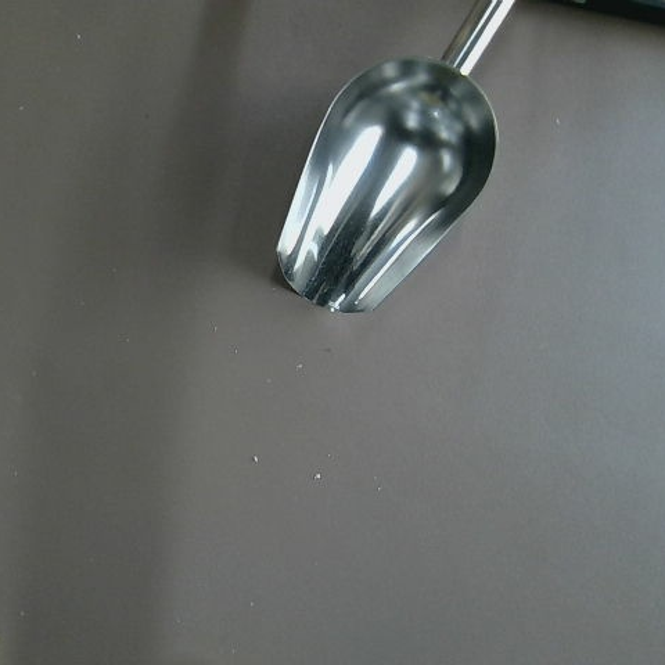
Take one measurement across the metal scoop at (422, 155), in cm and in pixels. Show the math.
Actual span ≈ 9.6 cm
Edge pixels: (329, 109), (482, 186)
Span in the image = √((482 − 329)² + (186 − 109)²) = 171 px
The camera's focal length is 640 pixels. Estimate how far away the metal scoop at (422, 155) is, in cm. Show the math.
Depth = focal length × actual span ÷ span in the image = 640 × 9.6 ÷ 171 = 35.9 cm
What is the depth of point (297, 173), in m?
0.396
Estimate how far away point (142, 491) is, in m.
0.391
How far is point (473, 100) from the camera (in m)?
0.353
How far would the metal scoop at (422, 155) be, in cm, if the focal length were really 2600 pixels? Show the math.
Depth = focal length × actual span ÷ span in the image = 2600 × 9.6 ÷ 171 = 146.0 cm
